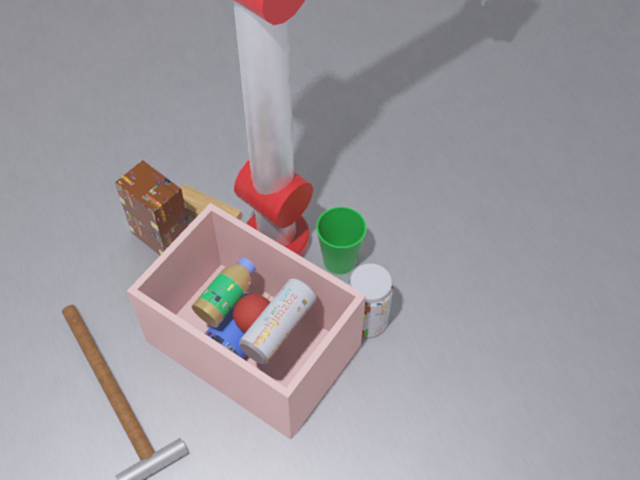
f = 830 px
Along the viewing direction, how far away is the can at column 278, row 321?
Somewhere near 1.23 m.
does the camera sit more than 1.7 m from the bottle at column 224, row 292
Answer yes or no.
No
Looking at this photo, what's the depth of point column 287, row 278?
I'd say 1.35 m.
